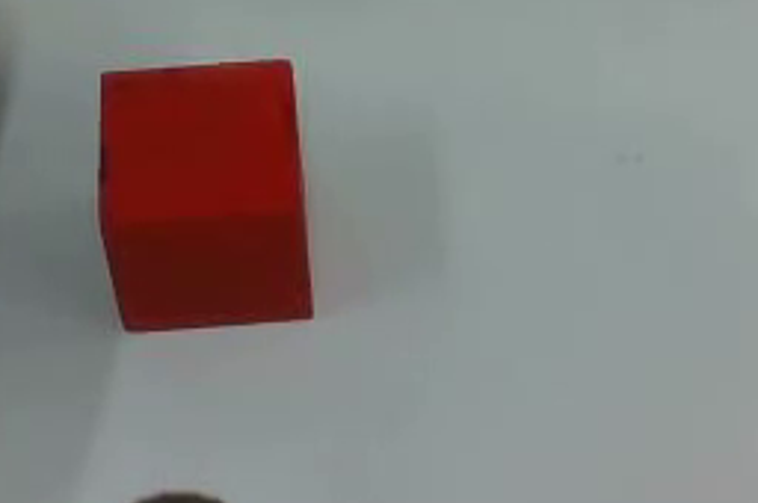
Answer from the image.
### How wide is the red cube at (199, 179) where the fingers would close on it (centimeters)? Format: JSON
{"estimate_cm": 4.8}

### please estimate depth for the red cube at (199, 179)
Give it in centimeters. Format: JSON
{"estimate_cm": 43.6}

